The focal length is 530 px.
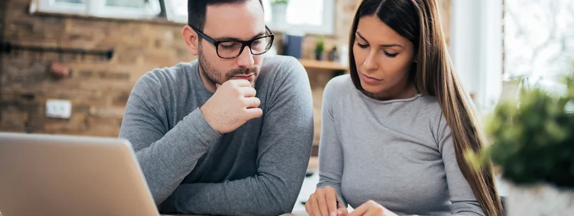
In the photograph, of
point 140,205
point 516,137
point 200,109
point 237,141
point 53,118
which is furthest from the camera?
point 53,118

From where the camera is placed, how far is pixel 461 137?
119 cm

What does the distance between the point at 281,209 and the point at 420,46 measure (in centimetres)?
51

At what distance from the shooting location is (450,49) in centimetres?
357

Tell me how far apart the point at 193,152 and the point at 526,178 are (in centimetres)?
79

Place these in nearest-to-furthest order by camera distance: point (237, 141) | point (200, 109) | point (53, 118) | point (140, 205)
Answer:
point (140, 205) → point (200, 109) → point (237, 141) → point (53, 118)

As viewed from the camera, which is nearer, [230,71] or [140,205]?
[140,205]

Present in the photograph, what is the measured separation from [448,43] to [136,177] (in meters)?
3.19

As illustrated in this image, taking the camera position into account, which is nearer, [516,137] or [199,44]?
[516,137]

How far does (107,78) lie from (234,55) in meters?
2.19

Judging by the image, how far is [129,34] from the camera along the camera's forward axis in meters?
3.36

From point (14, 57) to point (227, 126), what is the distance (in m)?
2.59

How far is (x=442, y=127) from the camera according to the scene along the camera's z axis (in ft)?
4.11

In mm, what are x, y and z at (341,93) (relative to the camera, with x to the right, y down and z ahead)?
(153, -41, 1492)

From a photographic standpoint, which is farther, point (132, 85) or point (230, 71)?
point (132, 85)

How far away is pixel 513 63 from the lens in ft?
10.2

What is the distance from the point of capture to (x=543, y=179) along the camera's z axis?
518 millimetres

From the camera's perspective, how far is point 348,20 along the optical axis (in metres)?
3.66

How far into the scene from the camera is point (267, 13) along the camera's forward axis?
365 cm

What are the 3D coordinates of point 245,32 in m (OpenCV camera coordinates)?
(-0.11, -0.19, 1.35)

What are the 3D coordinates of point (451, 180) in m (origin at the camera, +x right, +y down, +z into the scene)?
(0.37, 0.16, 1.19)

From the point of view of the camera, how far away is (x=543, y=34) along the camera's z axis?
2889mm

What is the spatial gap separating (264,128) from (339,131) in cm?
21
